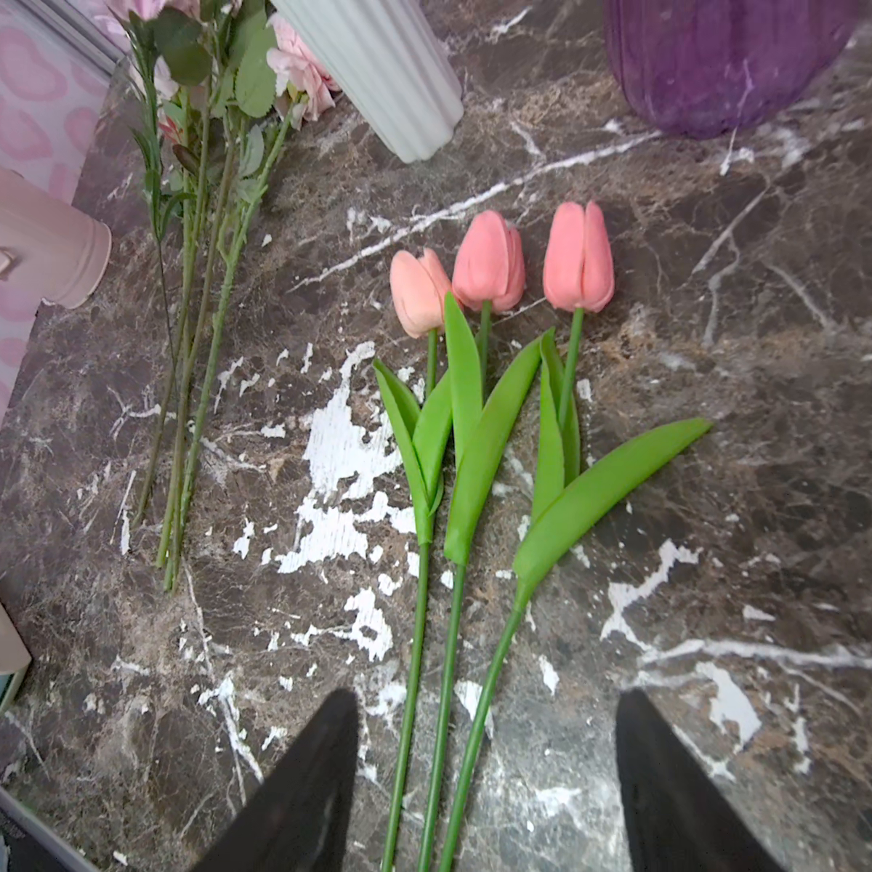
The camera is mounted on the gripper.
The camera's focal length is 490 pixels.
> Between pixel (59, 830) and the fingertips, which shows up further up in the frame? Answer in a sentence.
The fingertips are further up in the frame.
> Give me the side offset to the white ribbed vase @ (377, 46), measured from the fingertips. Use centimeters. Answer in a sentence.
Lining my fingers up with the white ribbed vase @ (377, 46) takes a sideways move of 6 cm to the left.
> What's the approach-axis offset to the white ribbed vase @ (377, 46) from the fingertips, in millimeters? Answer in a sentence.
Moving straight along its axis, the tool tip reaches the level of the white ribbed vase @ (377, 46) after 252 mm.
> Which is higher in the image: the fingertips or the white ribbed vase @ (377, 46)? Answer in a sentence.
In the image, the white ribbed vase @ (377, 46) appears higher than the fingertips.
